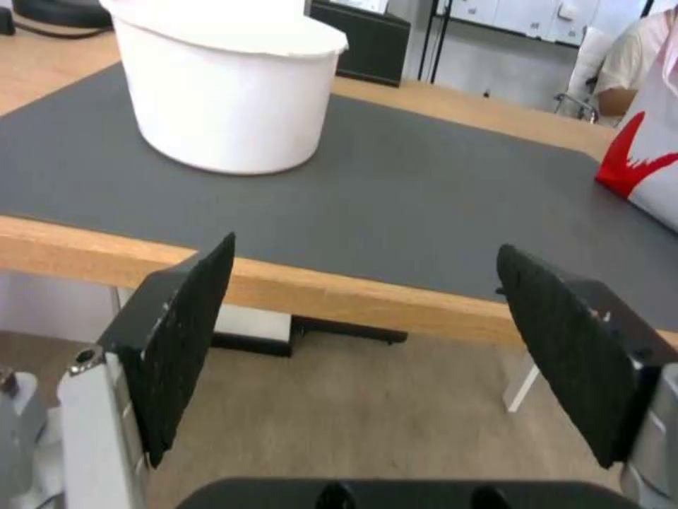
Question: Camera distance of point <550, 439> (inches)? Use a full sentence.
Answer: The camera's distance to point <550, 439> comes out to 45.7 inches.

Question: From the camera's point of view, is the mat at pixel <395, 191> more than 10 inches away? Reply YES or NO.
Answer: YES

Question: Estimate how far point <414, 272> lies from the bowl at pixel <226, 107> in the physical scene. Answer in inches. Use a full sentence.
Answer: The vector from the bowl at pixel <226, 107> to point <414, 272> has a length of 7.3 inches.

Question: Figure out whether point <258, 363> or the bowl at pixel <226, 107> is nearer the camera. Use a full sentence.
Answer: Between the bowl at pixel <226, 107> and point <258, 363>, the one more in the foreground is the bowl at pixel <226, 107>.

Question: What distance is point <543, 332> from the camera at (inches)? Use a full sentence.
Answer: From the viewpoint of this photo, point <543, 332> is 4.0 inches away.

Question: depth from camera for point <365, 417>
Answer in inches. Use a full sentence.
Answer: Along the camera's viewing axis, point <365, 417> is 42.7 inches out.

Question: From the camera, how far is point <301, 289> (inches)? Use a full sentence.
Answer: In this image, the depth of point <301, 289> is roughly 9.8 inches.

Question: Is it point <414, 272> or point <605, 164> that's farther from the camera? Use a full sentence.
Answer: As for point <414, 272> and point <605, 164>, the farther away is point <605, 164>.

